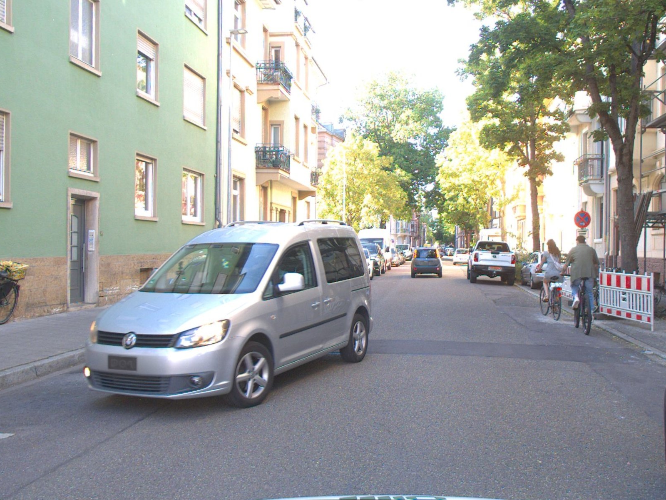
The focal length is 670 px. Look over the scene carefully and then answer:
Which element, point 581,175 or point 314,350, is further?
point 581,175

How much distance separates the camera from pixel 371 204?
56.6 m

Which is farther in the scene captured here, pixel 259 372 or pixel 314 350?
pixel 314 350

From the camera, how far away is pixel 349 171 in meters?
58.4

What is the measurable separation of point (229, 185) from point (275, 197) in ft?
24.4

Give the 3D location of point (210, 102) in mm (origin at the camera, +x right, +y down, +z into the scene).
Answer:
(-4076, -4684, 22587)

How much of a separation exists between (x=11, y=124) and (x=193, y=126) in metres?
9.09

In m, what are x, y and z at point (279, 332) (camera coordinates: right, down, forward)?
(-0.56, 0.82, 7.04)

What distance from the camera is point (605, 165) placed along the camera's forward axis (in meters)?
29.0

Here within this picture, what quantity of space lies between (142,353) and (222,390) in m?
0.83

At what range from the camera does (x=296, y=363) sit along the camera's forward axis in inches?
289

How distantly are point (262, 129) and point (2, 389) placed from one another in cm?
2242

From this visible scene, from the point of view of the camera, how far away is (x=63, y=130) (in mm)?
13873

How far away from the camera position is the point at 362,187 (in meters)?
59.0

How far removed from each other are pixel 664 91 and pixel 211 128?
14393 millimetres

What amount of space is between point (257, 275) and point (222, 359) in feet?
8.59

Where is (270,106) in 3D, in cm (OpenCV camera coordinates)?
(-280, -613, 3028)

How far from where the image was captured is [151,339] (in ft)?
20.6

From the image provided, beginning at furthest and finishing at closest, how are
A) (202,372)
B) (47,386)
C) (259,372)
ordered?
(47,386) > (259,372) > (202,372)

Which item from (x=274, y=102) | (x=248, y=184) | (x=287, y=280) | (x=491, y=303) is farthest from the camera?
(x=274, y=102)

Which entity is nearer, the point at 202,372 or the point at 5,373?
the point at 202,372

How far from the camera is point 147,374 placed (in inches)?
253

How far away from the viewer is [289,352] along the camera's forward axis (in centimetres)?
719
